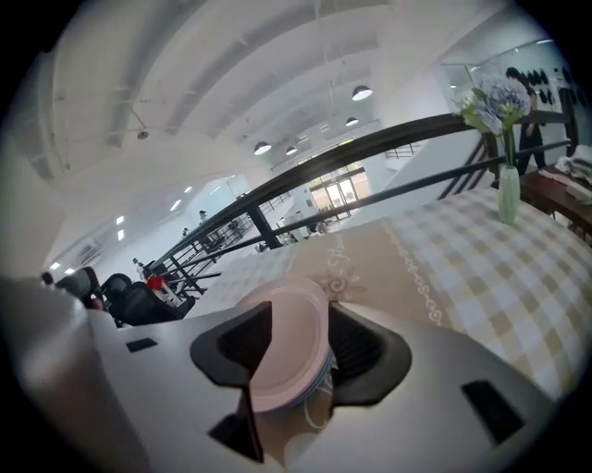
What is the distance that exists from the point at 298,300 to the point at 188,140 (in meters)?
4.909

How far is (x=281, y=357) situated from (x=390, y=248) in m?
0.323

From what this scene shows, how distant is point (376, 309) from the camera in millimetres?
198

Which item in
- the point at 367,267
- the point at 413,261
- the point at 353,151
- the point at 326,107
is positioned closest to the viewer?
the point at 413,261

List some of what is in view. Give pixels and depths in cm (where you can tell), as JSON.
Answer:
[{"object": "pink plate", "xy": [289, 356], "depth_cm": 18.4}, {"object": "vase", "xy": [508, 184]}]

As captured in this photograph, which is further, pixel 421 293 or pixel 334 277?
pixel 334 277

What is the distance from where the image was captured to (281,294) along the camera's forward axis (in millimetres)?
294

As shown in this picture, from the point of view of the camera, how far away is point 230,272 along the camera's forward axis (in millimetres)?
605

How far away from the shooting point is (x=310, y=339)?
19.3 centimetres

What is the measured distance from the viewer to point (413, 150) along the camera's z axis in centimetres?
337.4

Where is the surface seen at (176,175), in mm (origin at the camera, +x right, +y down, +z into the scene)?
(-3104, -1506, 2708)

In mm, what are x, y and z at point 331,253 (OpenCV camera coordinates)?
(94, 53, 397)

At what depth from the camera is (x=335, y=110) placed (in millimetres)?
4356

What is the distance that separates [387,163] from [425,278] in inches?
286.83

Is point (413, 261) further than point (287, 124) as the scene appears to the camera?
No

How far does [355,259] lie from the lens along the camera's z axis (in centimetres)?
33.1

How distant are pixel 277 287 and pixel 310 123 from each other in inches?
262.85

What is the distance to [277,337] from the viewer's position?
0.743ft
